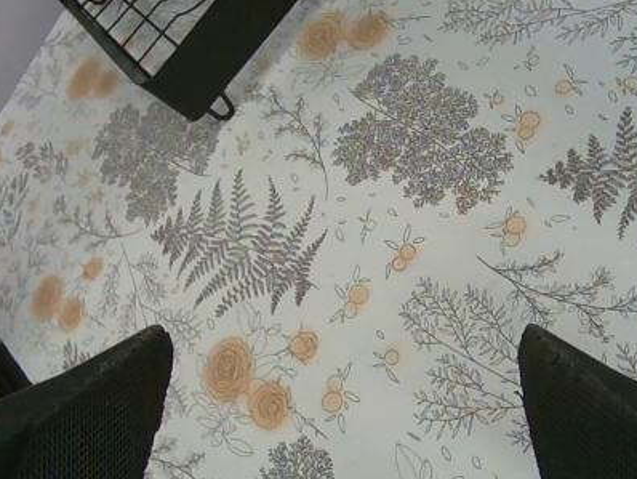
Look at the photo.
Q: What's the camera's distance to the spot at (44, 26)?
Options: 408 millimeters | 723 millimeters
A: 723 millimeters
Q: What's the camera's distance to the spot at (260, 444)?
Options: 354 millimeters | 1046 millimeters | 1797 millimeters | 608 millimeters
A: 354 millimeters
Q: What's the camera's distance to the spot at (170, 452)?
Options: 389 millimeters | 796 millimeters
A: 389 millimeters
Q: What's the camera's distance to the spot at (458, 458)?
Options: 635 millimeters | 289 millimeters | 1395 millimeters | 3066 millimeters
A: 289 millimeters
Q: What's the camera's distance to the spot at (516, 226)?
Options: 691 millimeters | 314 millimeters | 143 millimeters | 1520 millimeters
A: 314 millimeters
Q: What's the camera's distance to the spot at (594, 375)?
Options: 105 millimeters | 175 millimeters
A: 105 millimeters
